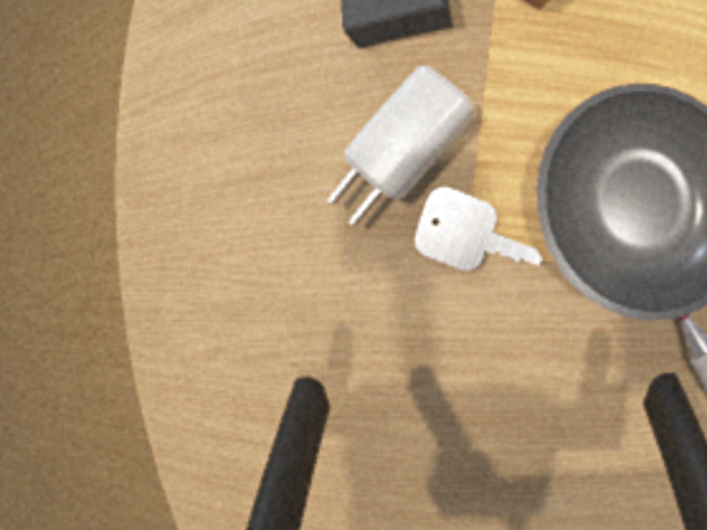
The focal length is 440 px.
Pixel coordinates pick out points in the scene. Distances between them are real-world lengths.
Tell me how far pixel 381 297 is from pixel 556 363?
7.7cm

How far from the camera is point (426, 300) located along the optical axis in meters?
0.175

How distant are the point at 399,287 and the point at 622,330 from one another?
0.093m

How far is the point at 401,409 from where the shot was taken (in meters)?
0.183

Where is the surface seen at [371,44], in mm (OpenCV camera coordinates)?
(4, -95, 174)

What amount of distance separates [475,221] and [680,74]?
106 mm

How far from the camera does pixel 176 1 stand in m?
0.221

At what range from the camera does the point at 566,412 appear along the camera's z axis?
0.156 metres

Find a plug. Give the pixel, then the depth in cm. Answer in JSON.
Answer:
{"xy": [406, 138], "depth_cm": 15.4}

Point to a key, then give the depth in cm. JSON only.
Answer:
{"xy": [464, 232], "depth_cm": 16.3}

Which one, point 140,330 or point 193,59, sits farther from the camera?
point 140,330

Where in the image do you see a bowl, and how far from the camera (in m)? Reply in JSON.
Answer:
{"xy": [647, 201], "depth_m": 0.135}

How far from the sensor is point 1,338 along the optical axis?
1508 millimetres

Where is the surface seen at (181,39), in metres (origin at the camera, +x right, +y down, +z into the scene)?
(-0.104, -0.128, 0.219)

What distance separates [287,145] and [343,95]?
0.110ft

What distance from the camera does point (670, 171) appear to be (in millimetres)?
130

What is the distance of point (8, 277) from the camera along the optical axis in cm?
141.9

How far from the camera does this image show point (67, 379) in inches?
50.58
